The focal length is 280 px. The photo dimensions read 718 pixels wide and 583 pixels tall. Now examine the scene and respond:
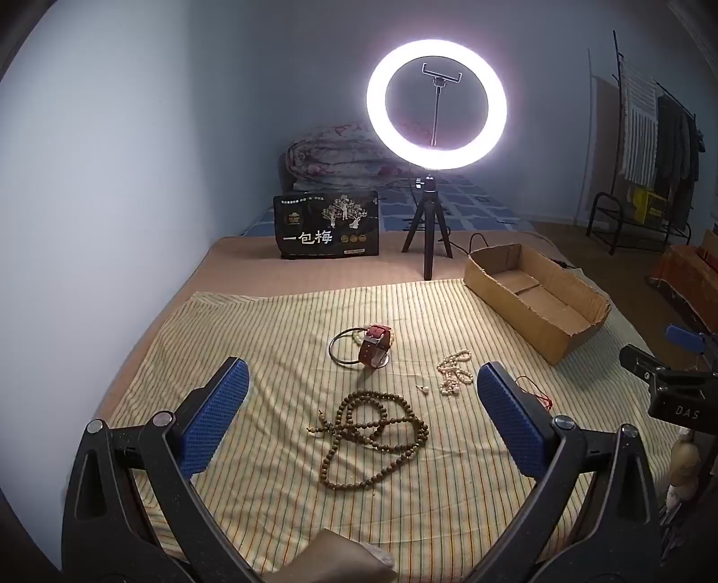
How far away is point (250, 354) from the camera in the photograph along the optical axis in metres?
0.378

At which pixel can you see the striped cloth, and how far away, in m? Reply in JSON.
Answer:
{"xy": [269, 323], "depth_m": 0.440}

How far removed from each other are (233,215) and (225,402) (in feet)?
2.771

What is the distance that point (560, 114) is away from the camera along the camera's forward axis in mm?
1338

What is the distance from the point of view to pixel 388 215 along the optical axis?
91.6cm

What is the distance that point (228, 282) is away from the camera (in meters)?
0.551

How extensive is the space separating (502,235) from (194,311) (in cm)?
80.0

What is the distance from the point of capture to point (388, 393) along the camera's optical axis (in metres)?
0.318

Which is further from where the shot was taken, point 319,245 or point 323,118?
point 323,118

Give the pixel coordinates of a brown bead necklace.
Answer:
(373, 437)

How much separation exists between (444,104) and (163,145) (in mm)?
579

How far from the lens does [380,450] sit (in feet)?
0.844

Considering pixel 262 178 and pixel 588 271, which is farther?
pixel 588 271

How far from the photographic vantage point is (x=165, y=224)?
0.484 m

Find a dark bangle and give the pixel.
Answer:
(343, 348)

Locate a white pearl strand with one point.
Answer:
(454, 372)

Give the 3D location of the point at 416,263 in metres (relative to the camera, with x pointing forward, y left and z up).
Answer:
(0.609, -0.126, 0.045)

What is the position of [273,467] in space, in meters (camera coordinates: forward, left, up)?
(0.239, 0.093, -0.199)

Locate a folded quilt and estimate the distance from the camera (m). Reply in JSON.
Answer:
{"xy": [332, 155], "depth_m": 1.185}

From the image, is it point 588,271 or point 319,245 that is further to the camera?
point 588,271

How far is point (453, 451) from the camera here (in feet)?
0.810

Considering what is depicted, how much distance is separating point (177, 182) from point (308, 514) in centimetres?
66.6

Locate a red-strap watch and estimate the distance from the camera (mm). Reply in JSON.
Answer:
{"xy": [375, 345], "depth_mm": 331}
